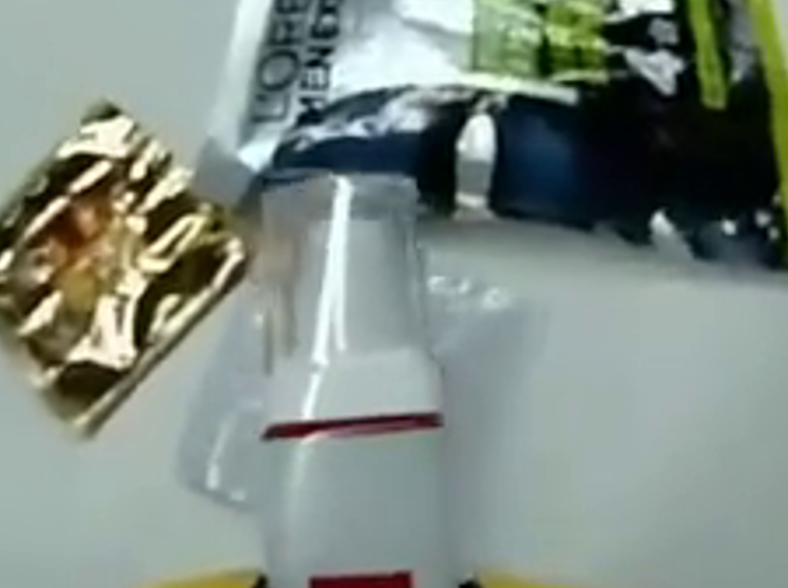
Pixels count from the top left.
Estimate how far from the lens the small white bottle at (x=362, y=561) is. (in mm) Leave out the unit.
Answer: 102
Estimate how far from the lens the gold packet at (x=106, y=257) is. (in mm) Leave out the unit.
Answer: 178
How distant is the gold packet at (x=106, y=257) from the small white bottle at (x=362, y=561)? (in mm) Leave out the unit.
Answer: 106
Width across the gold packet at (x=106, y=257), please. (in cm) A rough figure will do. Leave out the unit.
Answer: 6
